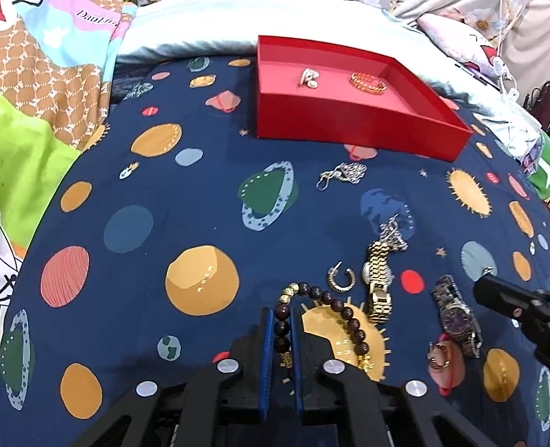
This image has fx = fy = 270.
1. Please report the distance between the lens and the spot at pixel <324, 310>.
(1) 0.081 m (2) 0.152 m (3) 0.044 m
(2)
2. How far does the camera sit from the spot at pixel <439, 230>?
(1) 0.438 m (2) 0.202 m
(2)
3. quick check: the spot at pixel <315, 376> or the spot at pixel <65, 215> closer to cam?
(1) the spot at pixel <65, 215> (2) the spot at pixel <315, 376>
(2)
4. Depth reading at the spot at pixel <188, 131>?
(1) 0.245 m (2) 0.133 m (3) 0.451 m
(1)
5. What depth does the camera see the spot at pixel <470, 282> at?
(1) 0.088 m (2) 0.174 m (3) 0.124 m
(2)
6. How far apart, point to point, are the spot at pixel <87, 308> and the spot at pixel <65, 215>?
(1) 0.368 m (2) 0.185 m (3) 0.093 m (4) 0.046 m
(3)
